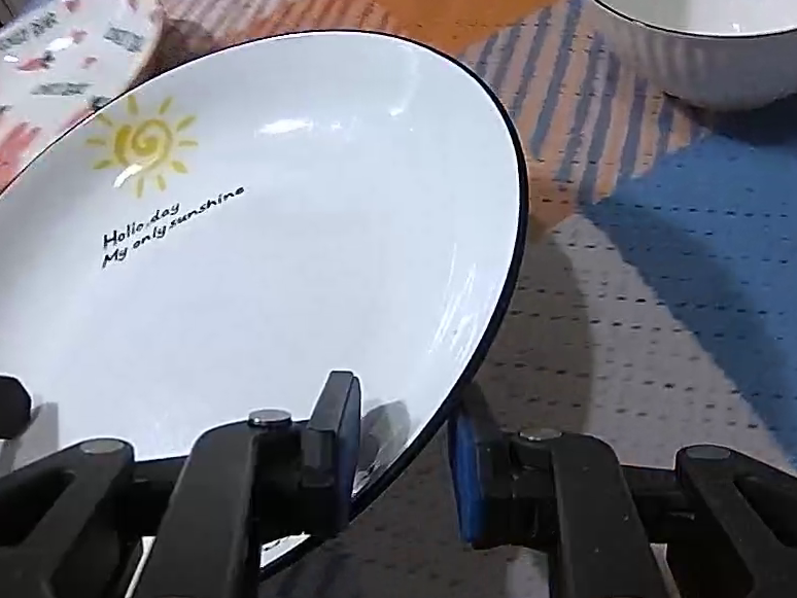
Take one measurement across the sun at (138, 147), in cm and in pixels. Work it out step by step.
True span ≈ 2.8 cm
Edge pixels: (117, 174), (170, 109)
Span in pixels = √((170 - 117)² + (174 - 109)²) = 84 px
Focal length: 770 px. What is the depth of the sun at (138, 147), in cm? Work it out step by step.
Depth = focal length × true span / span in pixels = 770 × 2.8 / 84 = 25.7 cm
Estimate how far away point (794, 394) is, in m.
0.20
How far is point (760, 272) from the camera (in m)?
0.23
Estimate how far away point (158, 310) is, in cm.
21.2
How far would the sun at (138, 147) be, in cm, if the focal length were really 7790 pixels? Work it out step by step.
Depth = focal length × true span / span in pixels = 7790 × 2.8 / 84 = 259.7 cm
